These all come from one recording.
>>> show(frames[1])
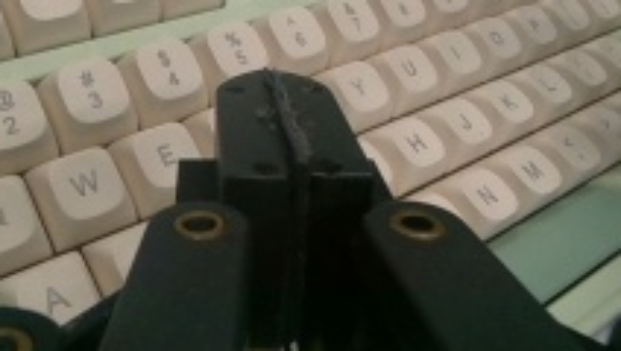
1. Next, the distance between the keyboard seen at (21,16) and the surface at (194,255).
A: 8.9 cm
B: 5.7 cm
A: 8.9 cm
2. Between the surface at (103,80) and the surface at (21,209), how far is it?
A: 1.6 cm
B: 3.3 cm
B: 3.3 cm
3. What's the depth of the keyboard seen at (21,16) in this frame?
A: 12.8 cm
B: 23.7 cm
A: 12.8 cm
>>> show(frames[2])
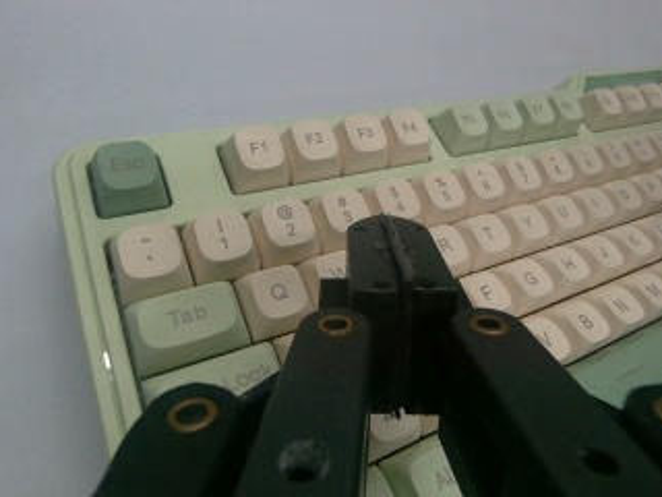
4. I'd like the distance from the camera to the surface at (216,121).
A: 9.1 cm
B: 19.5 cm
B: 19.5 cm
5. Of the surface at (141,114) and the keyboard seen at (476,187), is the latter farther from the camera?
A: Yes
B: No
B: No
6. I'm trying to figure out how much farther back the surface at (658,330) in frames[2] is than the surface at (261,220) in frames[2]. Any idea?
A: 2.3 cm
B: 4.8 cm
A: 2.3 cm
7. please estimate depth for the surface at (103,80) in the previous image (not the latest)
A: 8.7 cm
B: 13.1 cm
B: 13.1 cm
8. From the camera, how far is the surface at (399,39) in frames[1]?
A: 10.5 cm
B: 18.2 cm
B: 18.2 cm
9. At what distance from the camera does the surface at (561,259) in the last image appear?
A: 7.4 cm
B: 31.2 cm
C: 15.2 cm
C: 15.2 cm
